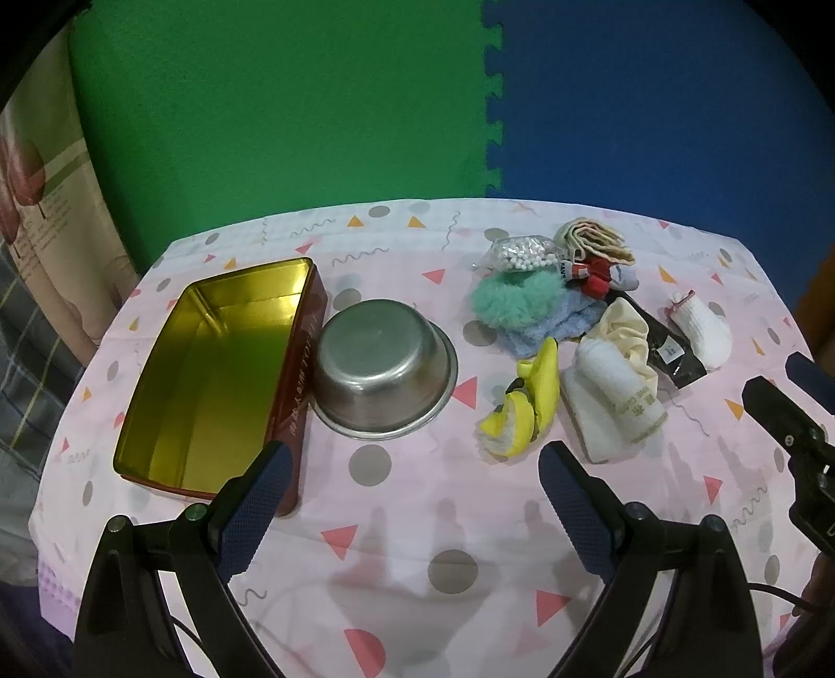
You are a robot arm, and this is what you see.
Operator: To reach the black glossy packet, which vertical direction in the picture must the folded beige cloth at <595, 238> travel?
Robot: down
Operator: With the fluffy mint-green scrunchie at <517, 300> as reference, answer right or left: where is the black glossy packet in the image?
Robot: right
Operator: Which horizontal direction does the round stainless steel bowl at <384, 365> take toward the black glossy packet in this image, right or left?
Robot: right
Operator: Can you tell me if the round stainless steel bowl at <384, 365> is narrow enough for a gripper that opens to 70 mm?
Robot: no
